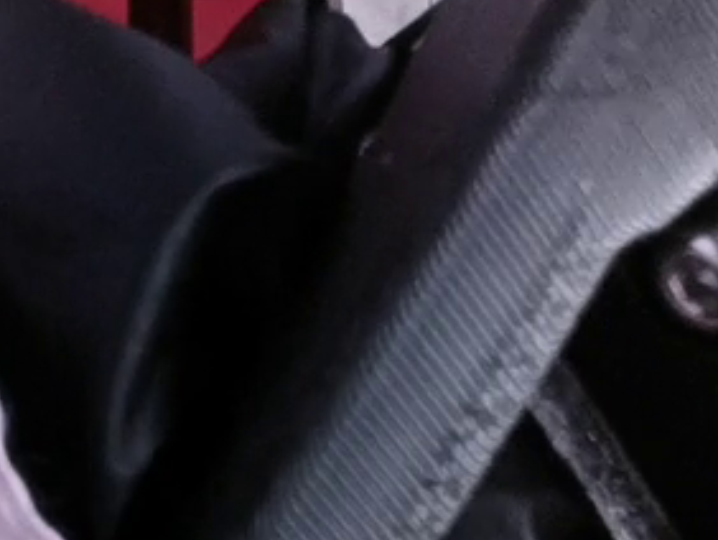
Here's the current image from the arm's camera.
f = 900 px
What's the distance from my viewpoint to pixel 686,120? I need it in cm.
4.5
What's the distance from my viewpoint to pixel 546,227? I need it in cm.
4.4
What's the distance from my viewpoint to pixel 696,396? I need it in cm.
5.0
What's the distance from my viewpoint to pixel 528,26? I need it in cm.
4.5
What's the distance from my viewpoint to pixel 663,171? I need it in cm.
4.5
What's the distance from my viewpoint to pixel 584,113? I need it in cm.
4.4
